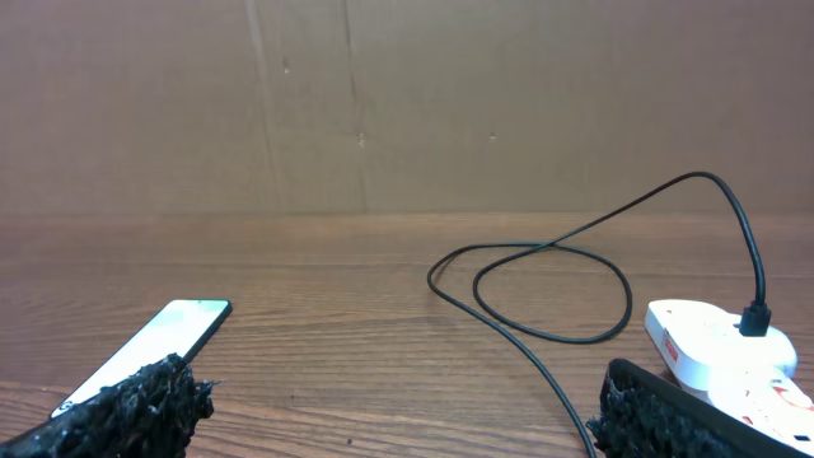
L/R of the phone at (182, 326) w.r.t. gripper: left
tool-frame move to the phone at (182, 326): 22.4 cm to the left, 19.1 cm down, 26.1 cm forward
